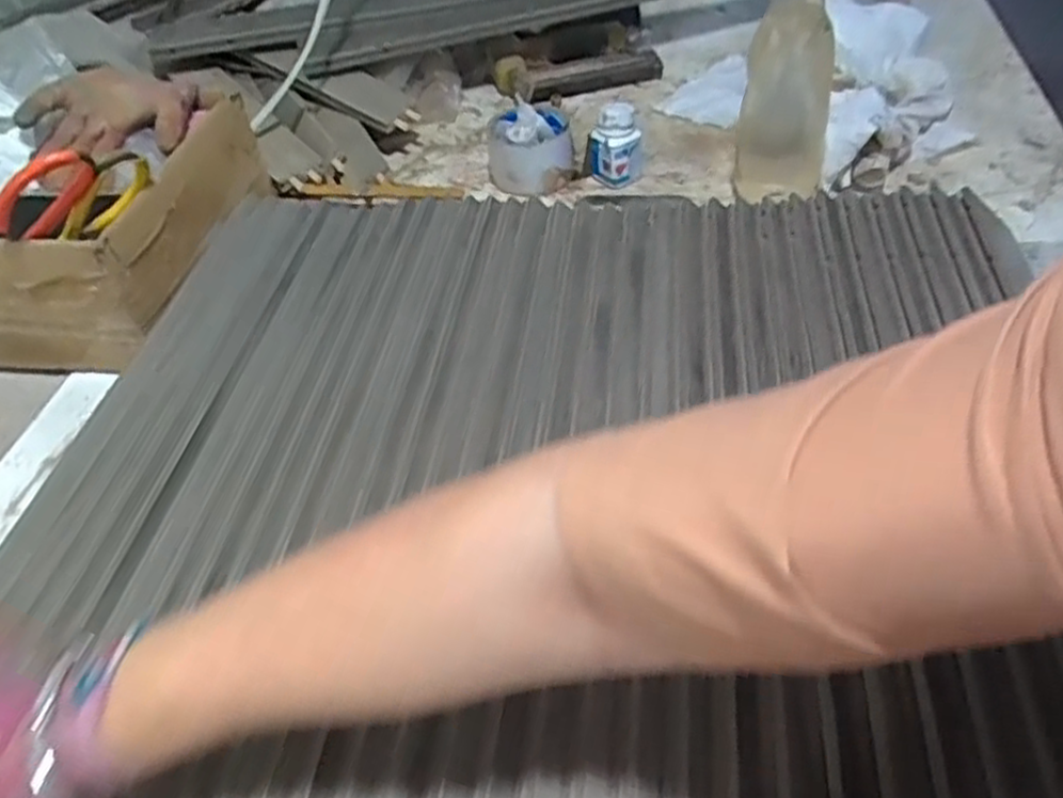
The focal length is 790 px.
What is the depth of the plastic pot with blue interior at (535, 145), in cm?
80.5
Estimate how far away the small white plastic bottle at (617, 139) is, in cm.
77.6
